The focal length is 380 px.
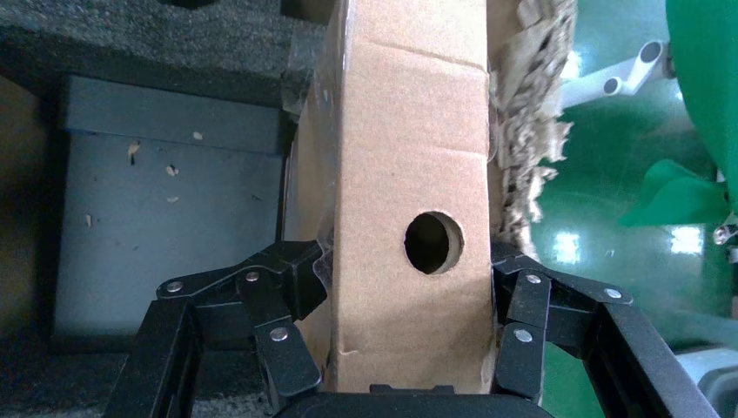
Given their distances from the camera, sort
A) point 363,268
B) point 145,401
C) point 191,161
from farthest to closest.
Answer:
point 191,161
point 363,268
point 145,401

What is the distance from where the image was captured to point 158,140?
0.321 meters

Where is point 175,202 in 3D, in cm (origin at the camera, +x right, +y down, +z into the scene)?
(-17.1, -0.9, 32.9)

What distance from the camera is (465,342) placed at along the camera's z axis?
0.114 meters

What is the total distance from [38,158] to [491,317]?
33.7 centimetres

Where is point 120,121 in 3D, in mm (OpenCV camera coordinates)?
(-201, -73, 301)

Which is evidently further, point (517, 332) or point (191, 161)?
point (191, 161)

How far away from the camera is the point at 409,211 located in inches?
4.41

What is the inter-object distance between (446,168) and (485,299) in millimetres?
42

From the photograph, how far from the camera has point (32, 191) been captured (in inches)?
10.97

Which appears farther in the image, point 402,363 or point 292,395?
point 402,363

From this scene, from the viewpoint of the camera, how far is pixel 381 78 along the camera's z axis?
113 millimetres

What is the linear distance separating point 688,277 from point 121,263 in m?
0.710

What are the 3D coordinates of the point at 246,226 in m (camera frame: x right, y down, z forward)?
(-0.115, 0.013, 0.349)

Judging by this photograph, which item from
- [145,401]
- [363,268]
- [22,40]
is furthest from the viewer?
[22,40]

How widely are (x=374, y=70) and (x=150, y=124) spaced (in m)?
0.269

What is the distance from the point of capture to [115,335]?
0.320m

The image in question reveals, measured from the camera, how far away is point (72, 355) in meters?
0.304

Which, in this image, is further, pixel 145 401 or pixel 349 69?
pixel 349 69

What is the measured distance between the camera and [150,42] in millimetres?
247

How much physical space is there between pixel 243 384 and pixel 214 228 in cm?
14.1

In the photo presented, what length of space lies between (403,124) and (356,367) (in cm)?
7.1

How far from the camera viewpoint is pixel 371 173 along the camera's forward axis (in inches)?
4.32
